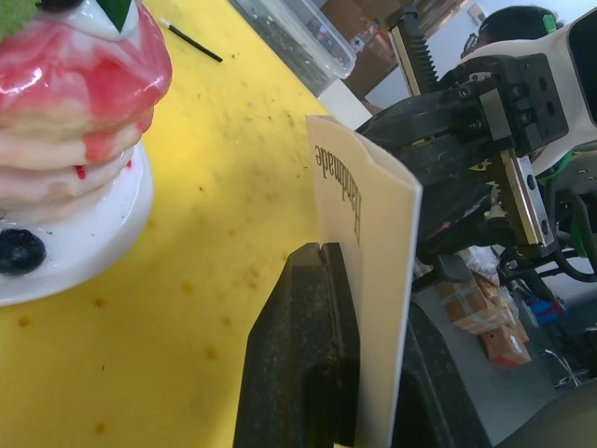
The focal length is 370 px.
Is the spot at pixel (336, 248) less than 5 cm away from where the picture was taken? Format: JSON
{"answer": false}
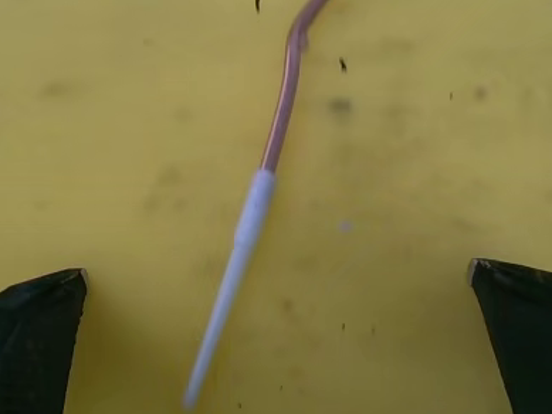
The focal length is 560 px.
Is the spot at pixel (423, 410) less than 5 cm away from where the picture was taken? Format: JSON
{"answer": false}
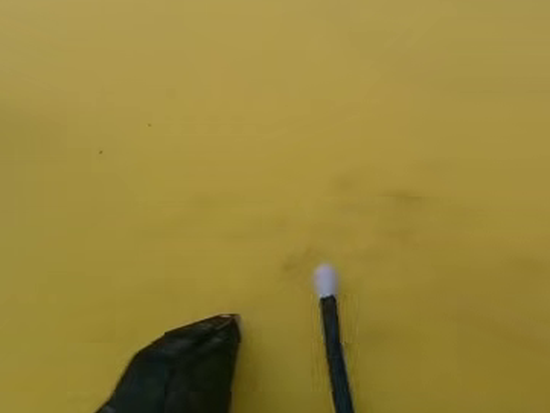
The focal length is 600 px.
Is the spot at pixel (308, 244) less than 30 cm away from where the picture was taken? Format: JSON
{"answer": true}
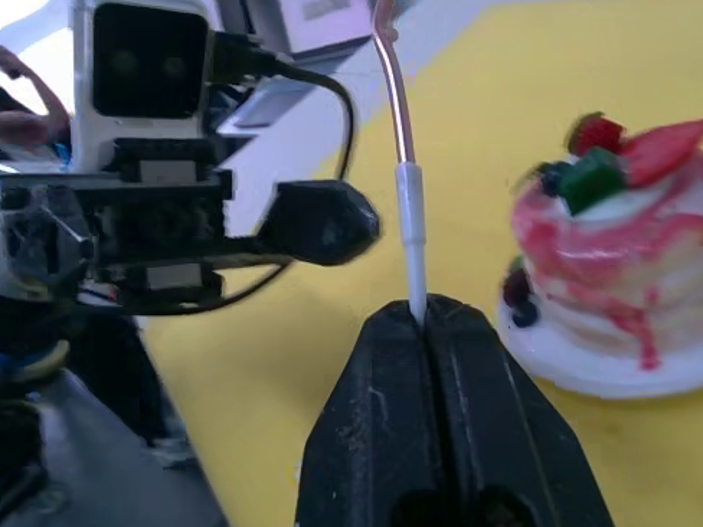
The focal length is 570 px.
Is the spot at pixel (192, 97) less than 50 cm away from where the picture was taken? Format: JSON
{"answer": true}
